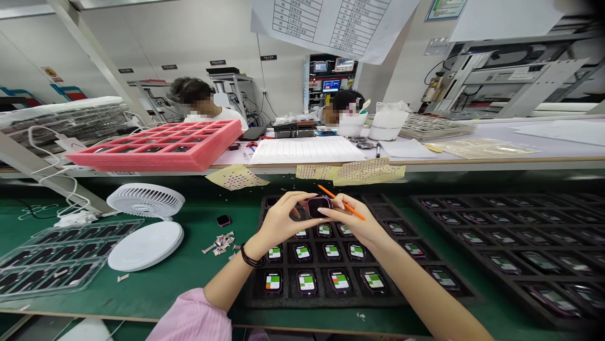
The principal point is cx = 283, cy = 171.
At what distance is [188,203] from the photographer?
647 mm

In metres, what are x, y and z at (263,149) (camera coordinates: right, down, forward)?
(-0.062, -0.094, 0.477)

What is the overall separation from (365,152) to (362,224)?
0.276 m

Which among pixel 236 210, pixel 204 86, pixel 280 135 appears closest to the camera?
pixel 236 210

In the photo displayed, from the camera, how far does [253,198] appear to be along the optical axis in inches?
24.37

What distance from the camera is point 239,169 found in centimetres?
42.5

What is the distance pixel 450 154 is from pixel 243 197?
0.682 metres

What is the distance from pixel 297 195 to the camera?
263mm

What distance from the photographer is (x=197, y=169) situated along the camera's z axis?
1.201ft

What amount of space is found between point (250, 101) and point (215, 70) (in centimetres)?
120.9

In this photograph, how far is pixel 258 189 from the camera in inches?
26.93

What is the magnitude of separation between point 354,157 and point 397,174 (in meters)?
0.136

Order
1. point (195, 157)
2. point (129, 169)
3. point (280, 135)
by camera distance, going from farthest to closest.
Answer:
point (280, 135), point (129, 169), point (195, 157)

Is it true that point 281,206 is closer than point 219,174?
Yes

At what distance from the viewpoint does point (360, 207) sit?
257 millimetres

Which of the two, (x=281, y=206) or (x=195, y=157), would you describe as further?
(x=195, y=157)

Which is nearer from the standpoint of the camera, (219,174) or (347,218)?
(347,218)

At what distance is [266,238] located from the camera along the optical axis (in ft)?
0.809

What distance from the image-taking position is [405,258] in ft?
0.747

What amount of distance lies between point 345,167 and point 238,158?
0.301 m

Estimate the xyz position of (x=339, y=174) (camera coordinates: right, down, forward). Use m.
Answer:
(0.157, 0.012, 0.418)

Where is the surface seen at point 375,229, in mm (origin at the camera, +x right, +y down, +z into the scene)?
(144, 120, 235)

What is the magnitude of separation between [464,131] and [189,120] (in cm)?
157.8
